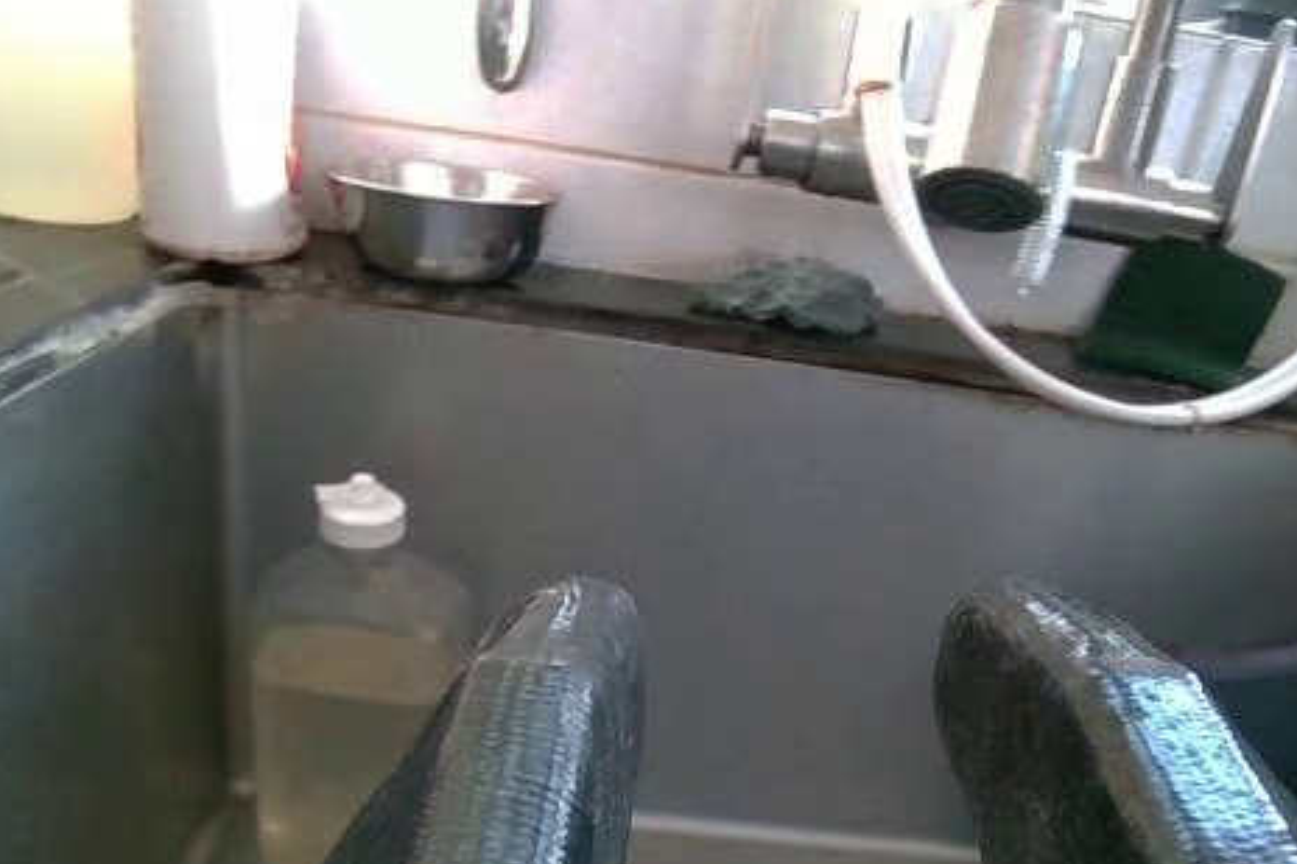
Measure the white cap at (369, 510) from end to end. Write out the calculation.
Actual size ≈ 2.7 cm
Endpoints: (320, 517), (404, 506)
Apparent size = √((404 - 320)² + (517 - 506)²) = 85 px
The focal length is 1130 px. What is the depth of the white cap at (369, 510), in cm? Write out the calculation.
Depth = focal length · actual size / apparent size = 1130 · 2.7 / 85 = 35.9 cm
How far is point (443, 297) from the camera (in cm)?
40.5
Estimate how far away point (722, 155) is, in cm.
44.6
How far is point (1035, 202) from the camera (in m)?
0.22
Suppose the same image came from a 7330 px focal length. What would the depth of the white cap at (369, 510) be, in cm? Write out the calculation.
Depth = focal length · actual size / apparent size = 7330 · 2.7 / 85 = 232.8 cm
